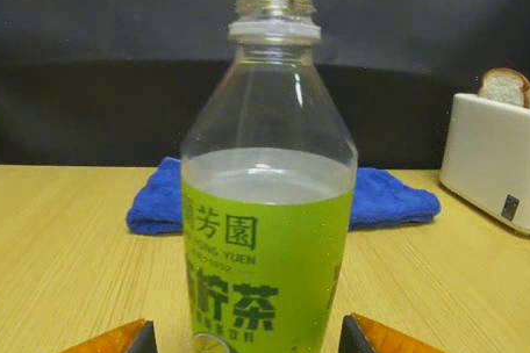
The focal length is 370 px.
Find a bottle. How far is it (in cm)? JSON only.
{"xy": [269, 153], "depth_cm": 10.8}
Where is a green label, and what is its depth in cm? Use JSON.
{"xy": [263, 246], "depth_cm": 11.1}
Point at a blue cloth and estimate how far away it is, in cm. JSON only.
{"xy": [392, 202], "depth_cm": 39.2}
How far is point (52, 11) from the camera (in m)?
0.466
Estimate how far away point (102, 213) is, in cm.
41.0
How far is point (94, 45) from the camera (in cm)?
48.5
